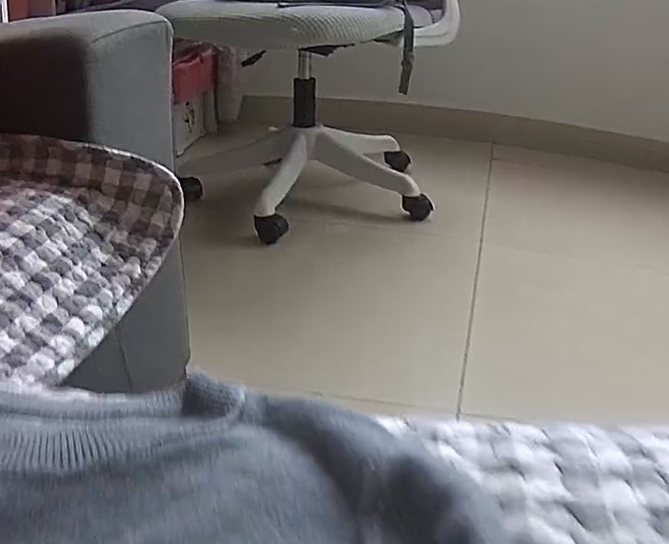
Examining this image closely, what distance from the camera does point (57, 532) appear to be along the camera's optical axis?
23.1 centimetres

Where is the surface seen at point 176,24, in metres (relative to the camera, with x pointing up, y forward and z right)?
(0.498, 1.324, -0.312)

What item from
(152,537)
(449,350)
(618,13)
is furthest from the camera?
(618,13)

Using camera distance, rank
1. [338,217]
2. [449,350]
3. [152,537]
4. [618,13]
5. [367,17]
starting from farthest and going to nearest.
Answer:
[618,13] → [338,217] → [367,17] → [449,350] → [152,537]

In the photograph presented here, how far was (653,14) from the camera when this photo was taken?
178.4 cm

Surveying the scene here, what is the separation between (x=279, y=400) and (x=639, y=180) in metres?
1.793

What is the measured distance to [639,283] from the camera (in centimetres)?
130.1

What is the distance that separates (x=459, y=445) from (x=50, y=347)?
0.331 m

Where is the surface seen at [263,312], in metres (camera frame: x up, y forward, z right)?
(-0.065, 1.156, -0.116)

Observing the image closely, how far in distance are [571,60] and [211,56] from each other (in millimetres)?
1001

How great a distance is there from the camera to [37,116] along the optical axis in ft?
2.118

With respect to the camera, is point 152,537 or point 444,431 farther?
point 444,431

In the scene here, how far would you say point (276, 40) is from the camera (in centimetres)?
124.6

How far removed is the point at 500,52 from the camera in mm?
1949

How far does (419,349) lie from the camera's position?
1.073m

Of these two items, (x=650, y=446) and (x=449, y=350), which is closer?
(x=650, y=446)

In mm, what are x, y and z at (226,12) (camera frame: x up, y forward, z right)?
(494, 1270, -207)

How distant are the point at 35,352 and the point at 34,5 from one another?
1.305m

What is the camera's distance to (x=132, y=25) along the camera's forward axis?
677mm

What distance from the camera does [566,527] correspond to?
0.236 metres

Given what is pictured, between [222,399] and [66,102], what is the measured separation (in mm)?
449

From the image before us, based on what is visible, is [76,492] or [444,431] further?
[444,431]

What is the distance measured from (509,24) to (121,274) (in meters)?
1.638
